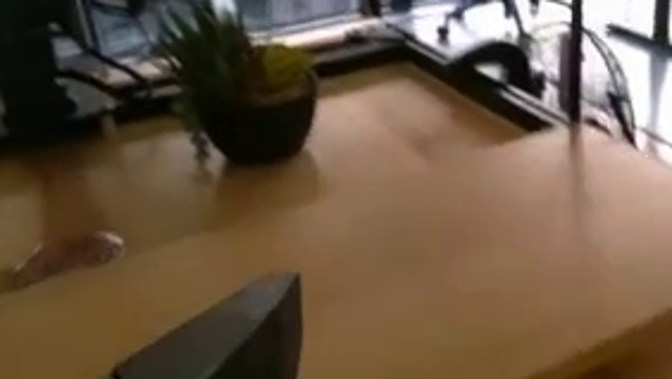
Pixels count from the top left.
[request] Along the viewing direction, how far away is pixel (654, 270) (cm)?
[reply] about 37.3 cm
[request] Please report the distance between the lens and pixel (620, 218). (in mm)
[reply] about 419 mm
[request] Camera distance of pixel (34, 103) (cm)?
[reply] about 73.1 cm
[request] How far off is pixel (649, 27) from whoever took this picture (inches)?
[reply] about 135.9 in
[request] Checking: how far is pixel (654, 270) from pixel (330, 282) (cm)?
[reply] about 16.5 cm
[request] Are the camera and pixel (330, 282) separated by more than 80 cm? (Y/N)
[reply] N
